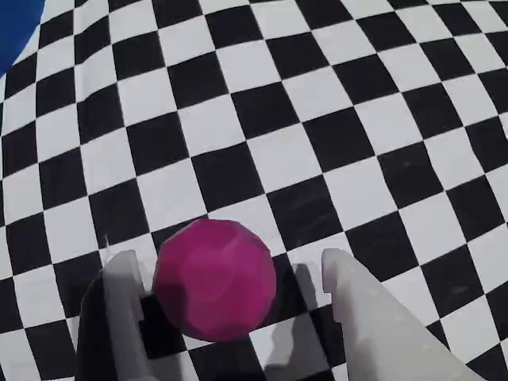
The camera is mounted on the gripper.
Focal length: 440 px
Find the true width of the pink ball at pixel (214, 282).
a: 1.4 centimetres
b: 2.1 centimetres
c: 3.2 centimetres
c: 3.2 centimetres
